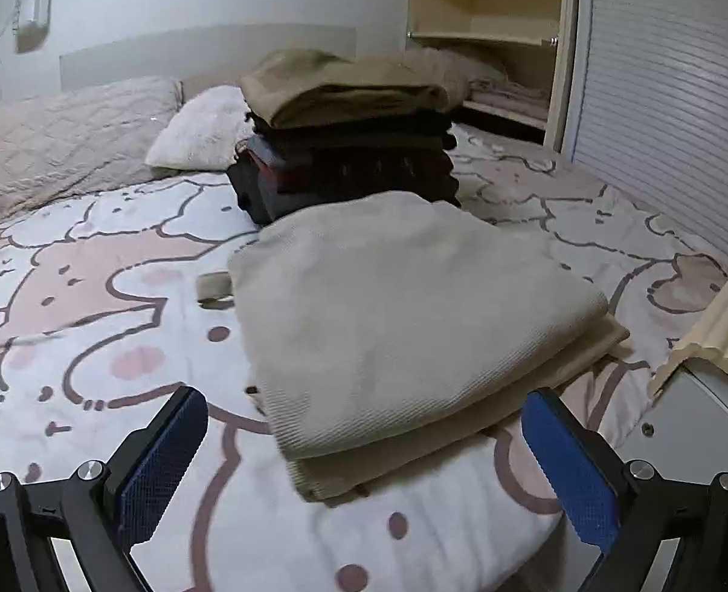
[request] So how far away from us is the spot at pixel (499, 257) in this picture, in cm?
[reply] 32.4 cm
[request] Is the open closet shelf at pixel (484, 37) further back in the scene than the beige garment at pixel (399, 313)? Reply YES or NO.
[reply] YES
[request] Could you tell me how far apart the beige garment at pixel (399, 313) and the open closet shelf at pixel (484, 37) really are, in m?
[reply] 1.156 m
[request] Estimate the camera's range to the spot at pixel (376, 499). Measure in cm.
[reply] 21.5 cm
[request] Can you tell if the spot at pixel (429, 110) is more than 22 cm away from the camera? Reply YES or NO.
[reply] YES
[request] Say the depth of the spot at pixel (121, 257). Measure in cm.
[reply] 48.5 cm
